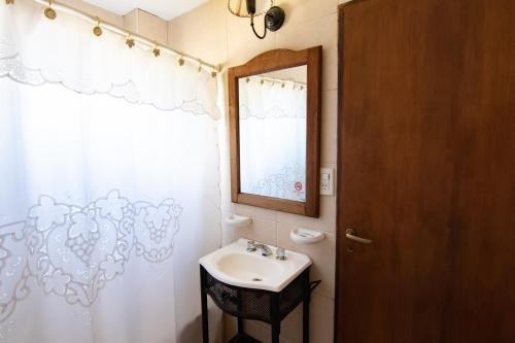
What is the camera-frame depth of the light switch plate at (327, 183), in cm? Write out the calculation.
Edges: (327, 167), (327, 195)
Physical span parallel to the image plane ≈ 14.2 cm
Span in the image = 195 − 167 = 28 px
Focal length ≈ 260 px
Depth = focal length × physical span / span in the image = 260 × 14.2 / 28 = 131.9 cm
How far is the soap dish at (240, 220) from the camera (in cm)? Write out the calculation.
Edges: (225, 220), (252, 220)
Physical span parallel to the image plane ≈ 16.5 cm
Span in the image = 252 − 225 = 27 px
Depth = focal length × physical span / span in the image = 260 × 16.5 / 27 = 158.9 cm
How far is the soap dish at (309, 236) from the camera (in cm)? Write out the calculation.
Edges: (290, 234), (324, 237)
Physical span parallel to the image plane ≈ 17.9 cm
Span in the image = √((324 − 290)² + (237 − 234)²) = 34 px
Depth = focal length × physical span / span in the image = 260 × 17.9 / 34 = 136.9 cm
